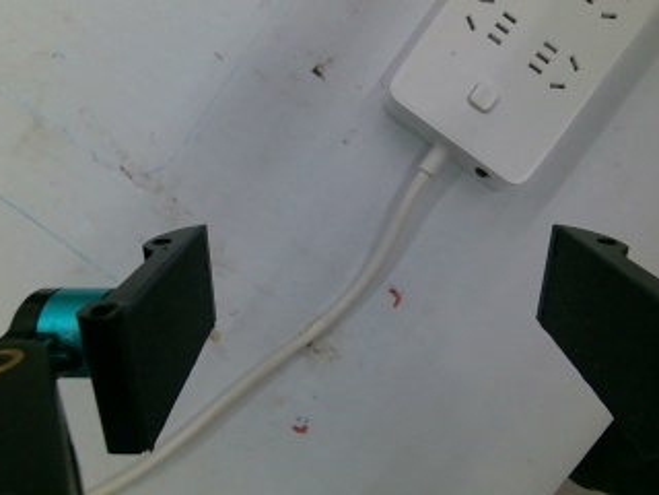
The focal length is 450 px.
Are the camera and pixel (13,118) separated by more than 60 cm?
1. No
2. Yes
1. No
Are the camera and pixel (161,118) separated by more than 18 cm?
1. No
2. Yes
2. Yes
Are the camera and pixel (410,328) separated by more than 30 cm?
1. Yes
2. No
2. No
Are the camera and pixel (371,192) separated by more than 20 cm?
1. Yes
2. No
1. Yes
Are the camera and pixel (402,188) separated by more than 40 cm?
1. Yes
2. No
2. No
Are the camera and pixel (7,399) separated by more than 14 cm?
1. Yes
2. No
2. No
